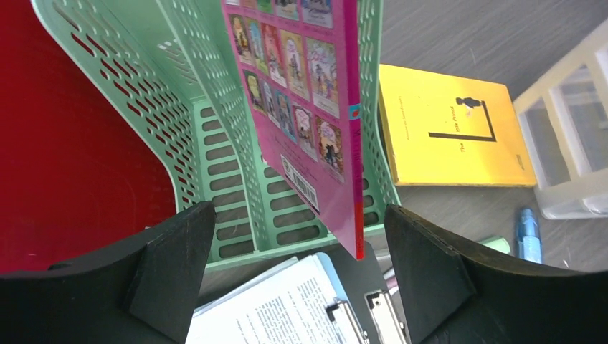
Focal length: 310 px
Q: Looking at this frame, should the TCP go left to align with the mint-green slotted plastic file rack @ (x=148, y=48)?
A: Yep
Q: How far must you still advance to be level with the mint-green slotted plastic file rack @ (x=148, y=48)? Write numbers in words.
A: Twenty-six centimetres
